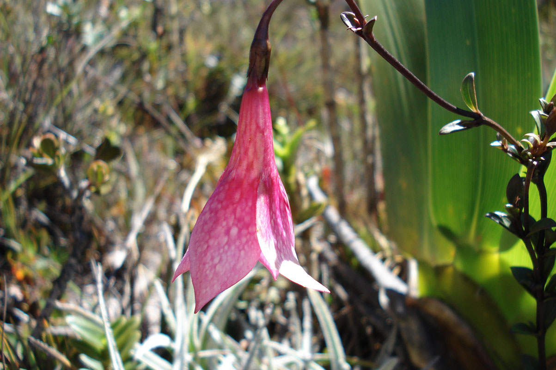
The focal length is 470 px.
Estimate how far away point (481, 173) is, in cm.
17.2
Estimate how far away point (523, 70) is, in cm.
15.7
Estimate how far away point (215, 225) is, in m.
0.13
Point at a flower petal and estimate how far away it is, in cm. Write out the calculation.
Position in the image: (224, 237)
Endpoints: (196, 312), (240, 175)
Size in pixels = sqrt((240 - 196)^2 + (312 - 175)^2) = 144 px
Physical size ≈ 4.0 cm
Distance from the camera = focal length * physical size / size in pixels = 470 * 4.0 / 144 = 13.1 cm
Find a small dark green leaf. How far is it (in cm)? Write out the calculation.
Position in the image: (470, 92)
Endpoints: (467, 74), (473, 111)
Size in pixels = sqrt((473 - 467)^2 + (111 - 74)^2) = 37 px
Physical size ≈ 1.0 cm
Distance from the camera = focal length * physical size / size in pixels = 470 * 1.0 / 37 = 12.7 cm
